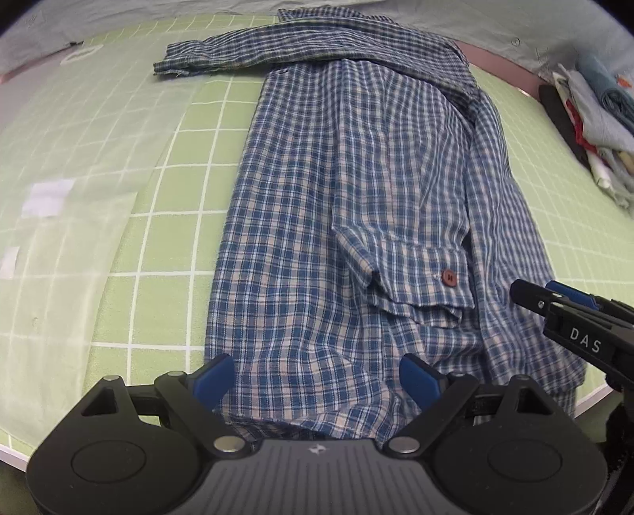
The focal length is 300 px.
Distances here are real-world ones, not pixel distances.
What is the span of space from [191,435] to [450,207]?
223 millimetres

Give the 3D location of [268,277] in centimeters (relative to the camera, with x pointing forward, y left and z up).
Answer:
(17.4, 2.8, 0.5)

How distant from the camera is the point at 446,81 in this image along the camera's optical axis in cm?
26.7

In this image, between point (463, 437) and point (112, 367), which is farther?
point (112, 367)

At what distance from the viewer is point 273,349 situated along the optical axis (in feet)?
0.52

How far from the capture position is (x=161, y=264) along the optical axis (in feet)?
0.56

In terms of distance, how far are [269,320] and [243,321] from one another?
0.050 feet

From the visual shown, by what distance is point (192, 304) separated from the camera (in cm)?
16.6

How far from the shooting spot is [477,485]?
4.2cm

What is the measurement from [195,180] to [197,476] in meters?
0.20

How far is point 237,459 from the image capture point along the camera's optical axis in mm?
55

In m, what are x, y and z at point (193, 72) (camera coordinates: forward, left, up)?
(0.256, 0.144, 0.250)

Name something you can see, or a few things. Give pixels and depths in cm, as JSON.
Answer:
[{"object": "red button", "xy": [449, 276], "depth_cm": 18.2}, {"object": "blue plaid shirt", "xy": [337, 190], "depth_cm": 19.3}]

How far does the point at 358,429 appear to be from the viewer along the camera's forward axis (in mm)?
147

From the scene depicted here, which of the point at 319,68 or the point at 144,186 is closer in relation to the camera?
the point at 144,186

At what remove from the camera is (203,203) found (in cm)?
19.3

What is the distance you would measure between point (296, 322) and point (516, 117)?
571mm

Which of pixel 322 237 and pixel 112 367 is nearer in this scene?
pixel 112 367
